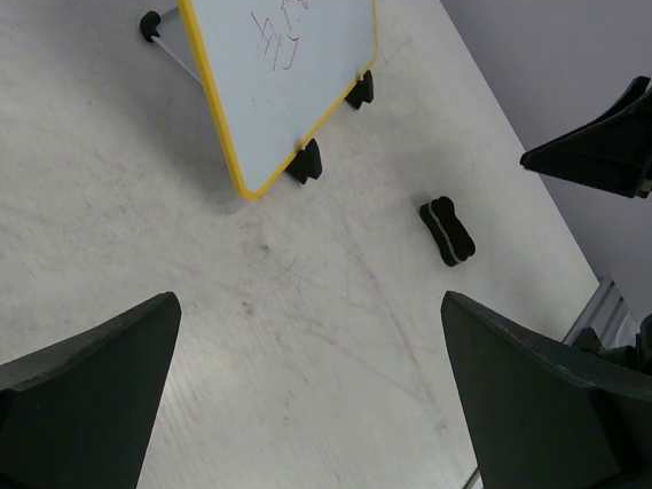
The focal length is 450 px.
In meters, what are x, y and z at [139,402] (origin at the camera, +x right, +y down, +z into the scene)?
(-0.049, 0.041, 0.115)

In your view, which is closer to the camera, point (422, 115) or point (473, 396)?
point (473, 396)

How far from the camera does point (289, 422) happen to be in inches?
11.28

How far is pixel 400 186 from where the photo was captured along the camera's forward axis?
474mm

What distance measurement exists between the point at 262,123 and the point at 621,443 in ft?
0.910

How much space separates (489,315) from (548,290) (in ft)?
1.818

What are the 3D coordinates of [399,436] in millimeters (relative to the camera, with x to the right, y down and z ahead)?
(56, 146, 340)

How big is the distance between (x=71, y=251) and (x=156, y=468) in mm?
126

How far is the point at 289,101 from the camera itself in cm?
33.3

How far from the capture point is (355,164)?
0.439 metres

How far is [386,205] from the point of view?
0.446 metres

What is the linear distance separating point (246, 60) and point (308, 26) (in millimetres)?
94

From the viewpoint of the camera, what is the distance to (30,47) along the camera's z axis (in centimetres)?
27.3

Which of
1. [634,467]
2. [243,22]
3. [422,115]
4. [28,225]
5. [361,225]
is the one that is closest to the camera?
[634,467]

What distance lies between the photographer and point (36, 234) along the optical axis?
0.235 m

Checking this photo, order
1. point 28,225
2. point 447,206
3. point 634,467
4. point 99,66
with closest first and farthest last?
point 634,467 → point 28,225 → point 99,66 → point 447,206

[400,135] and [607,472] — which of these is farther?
[400,135]

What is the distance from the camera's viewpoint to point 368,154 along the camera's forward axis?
0.460 m

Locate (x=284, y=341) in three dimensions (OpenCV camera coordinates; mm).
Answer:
(-28, 67, 309)

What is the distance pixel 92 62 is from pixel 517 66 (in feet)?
2.363

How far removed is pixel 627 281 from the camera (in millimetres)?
774

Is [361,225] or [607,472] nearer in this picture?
[607,472]
